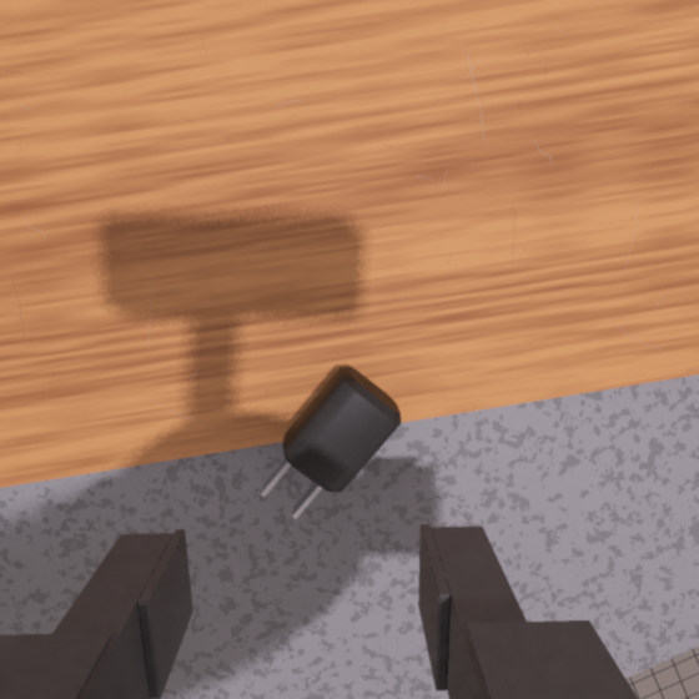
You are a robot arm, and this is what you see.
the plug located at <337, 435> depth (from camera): 153 millimetres
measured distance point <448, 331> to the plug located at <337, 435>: 51 millimetres
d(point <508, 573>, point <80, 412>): 162 millimetres
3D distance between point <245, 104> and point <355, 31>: 38 millimetres
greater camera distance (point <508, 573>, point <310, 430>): Point <508, 573>
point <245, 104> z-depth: 152 millimetres
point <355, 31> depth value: 149 millimetres
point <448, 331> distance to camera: 170 millimetres
